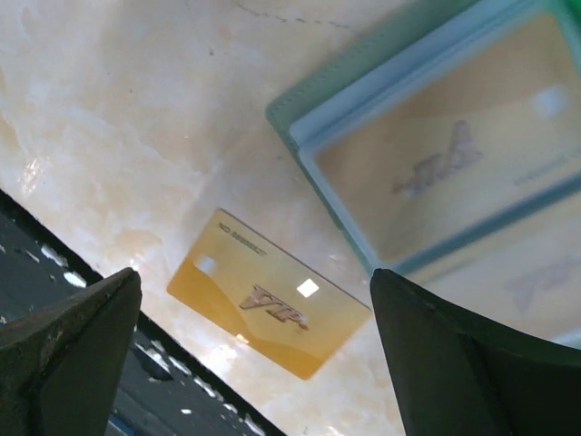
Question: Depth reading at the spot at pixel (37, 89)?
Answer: 16.2cm.

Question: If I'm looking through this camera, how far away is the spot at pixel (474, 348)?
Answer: 8.0cm.

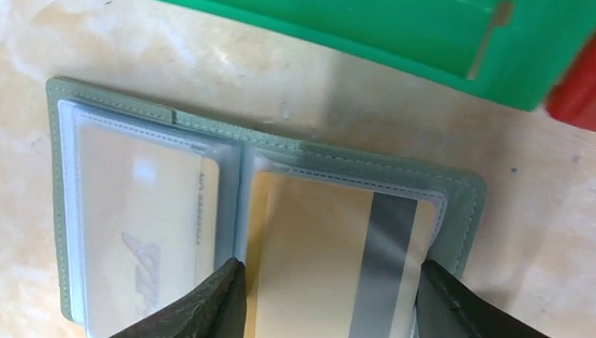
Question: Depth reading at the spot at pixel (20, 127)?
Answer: 19.5cm.

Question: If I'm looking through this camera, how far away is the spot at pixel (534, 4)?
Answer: 7.1cm.

